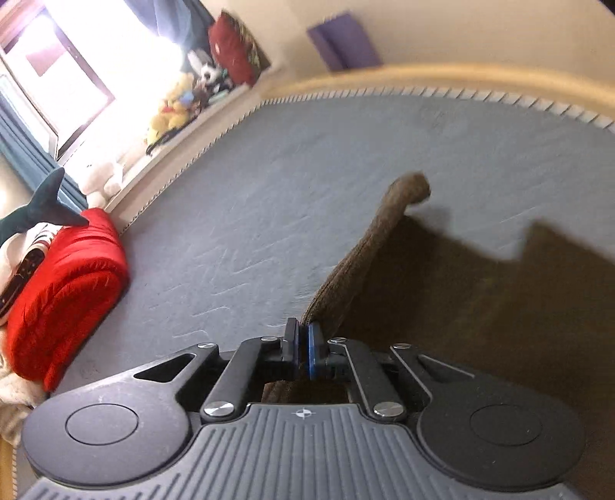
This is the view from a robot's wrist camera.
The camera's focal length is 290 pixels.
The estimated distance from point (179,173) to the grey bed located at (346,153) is 0.902 meters.
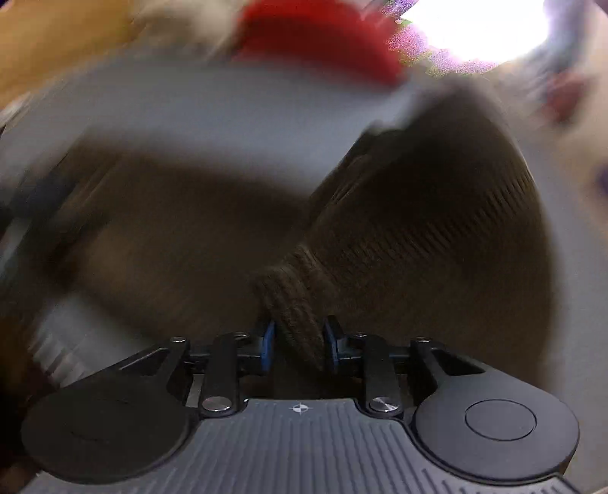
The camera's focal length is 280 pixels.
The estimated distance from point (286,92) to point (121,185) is 0.453 meters.
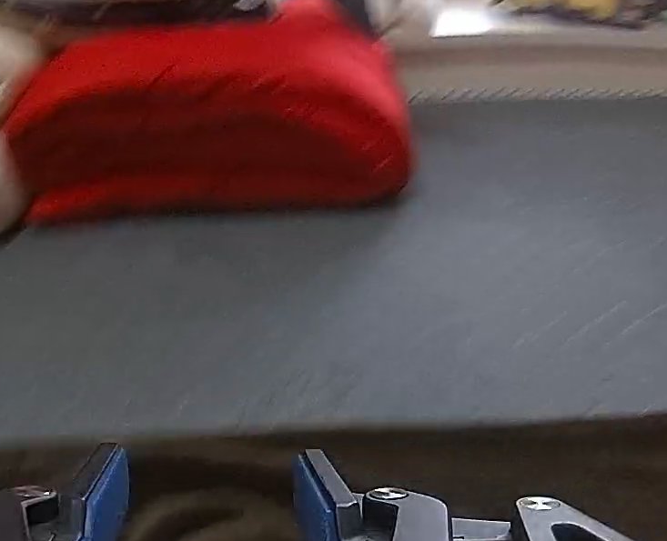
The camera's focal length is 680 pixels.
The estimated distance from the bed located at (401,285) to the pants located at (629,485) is 0.358 meters.
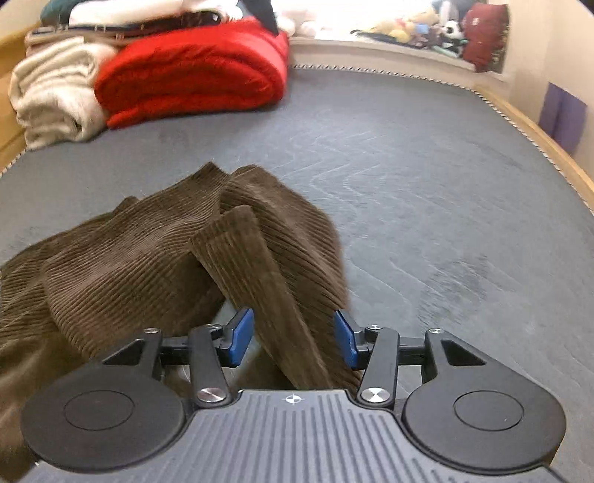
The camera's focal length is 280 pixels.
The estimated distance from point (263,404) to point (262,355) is 0.152 meters.
